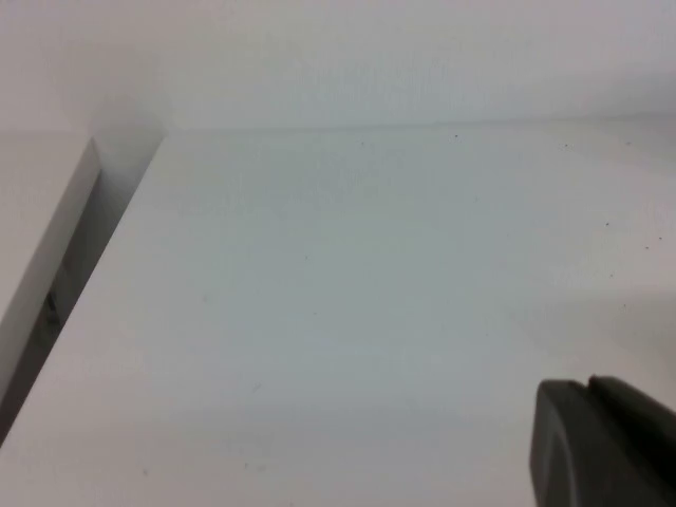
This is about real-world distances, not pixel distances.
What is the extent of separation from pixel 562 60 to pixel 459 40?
0.10m

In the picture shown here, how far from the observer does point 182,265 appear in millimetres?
446

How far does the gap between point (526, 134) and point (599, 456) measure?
21.47 inches

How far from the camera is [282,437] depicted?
323mm

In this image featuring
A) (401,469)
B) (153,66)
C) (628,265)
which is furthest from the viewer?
(153,66)

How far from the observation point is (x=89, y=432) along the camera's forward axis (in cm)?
33.0

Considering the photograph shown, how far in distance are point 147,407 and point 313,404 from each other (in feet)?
0.29

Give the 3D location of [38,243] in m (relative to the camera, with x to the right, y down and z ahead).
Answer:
(-0.223, -0.012, 0.478)

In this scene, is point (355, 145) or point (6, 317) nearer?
point (6, 317)

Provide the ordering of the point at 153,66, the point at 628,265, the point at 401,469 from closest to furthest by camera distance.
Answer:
the point at 401,469 < the point at 628,265 < the point at 153,66

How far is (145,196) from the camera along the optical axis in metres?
0.53

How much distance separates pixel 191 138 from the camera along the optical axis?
0.61 metres

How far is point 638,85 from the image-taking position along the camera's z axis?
0.61m

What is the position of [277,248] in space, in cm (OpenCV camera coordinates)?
(-4.5, -0.8, 45.9)

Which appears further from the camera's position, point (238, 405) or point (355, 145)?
point (355, 145)

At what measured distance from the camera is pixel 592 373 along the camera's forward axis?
0.35 meters

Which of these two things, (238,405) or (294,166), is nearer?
(238,405)

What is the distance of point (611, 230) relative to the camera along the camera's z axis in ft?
1.51

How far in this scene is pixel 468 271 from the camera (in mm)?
427

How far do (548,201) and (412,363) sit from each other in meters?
0.21

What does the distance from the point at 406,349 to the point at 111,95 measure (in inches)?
15.73

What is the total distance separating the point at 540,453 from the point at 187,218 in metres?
0.42

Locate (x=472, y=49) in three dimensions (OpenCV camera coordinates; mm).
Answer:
(120, -192, 589)
